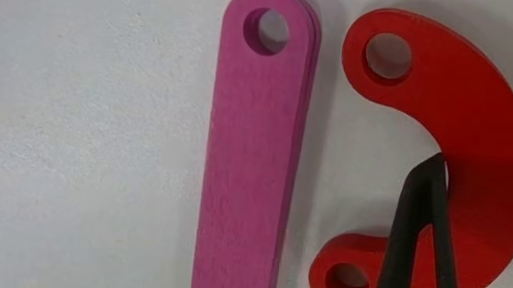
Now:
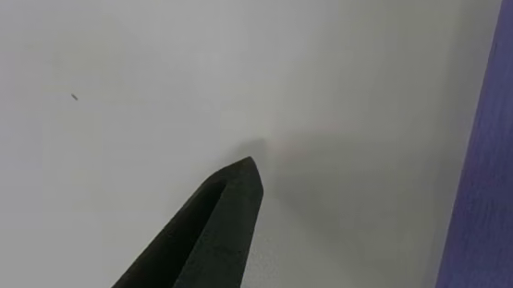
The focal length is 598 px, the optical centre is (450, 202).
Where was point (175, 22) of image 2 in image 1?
out of view
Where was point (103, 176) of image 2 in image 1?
out of view
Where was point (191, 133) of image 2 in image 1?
out of view
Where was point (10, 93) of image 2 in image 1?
out of view
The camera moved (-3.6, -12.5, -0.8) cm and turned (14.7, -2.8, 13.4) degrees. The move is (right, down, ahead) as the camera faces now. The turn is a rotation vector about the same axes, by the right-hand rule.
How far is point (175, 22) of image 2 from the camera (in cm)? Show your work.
Match in image 1: out of view, so can't triangulate
Depth ≈ 13.2 cm
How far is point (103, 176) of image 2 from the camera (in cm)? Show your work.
Match in image 1: out of view, so can't triangulate
Depth ≈ 13.5 cm
